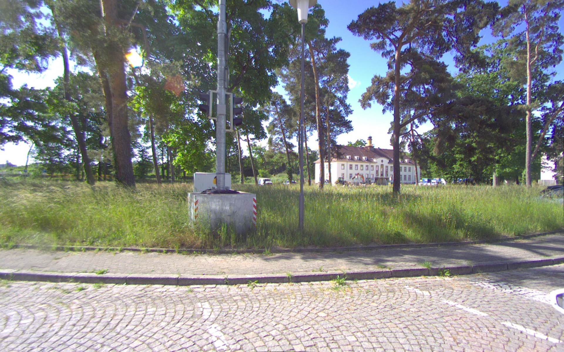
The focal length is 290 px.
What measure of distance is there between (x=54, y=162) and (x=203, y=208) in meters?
86.9

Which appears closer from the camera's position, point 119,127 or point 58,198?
point 58,198

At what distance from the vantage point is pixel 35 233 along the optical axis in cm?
645

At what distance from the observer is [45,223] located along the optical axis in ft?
22.1

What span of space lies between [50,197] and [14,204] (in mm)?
1162

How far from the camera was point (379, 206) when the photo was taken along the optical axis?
8.82 m

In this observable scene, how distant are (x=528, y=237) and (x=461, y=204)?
1693 mm

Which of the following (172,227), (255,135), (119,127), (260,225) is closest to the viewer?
(172,227)

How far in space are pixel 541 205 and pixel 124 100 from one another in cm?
1404

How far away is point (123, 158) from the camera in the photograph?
11481 millimetres

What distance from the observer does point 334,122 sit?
5454 centimetres

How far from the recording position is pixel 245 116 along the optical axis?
2028 centimetres

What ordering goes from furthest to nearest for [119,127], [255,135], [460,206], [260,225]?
1. [255,135]
2. [119,127]
3. [460,206]
4. [260,225]

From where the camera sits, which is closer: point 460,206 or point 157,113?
point 460,206

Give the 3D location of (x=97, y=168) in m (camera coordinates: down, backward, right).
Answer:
(-2.58, -79.28, -51.09)

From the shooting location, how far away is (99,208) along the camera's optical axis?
24.1 feet

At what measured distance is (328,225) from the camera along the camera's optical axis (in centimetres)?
679

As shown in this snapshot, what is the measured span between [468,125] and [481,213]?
7.34 meters

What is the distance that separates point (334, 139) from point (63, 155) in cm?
7077

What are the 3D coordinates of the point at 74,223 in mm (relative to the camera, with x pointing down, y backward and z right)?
(1037, -6844, -4956)

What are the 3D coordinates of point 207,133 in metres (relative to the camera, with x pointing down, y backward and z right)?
(-2.69, -17.99, -4.77)

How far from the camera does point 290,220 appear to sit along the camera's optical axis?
22.2ft

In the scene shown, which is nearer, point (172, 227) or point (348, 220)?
point (172, 227)
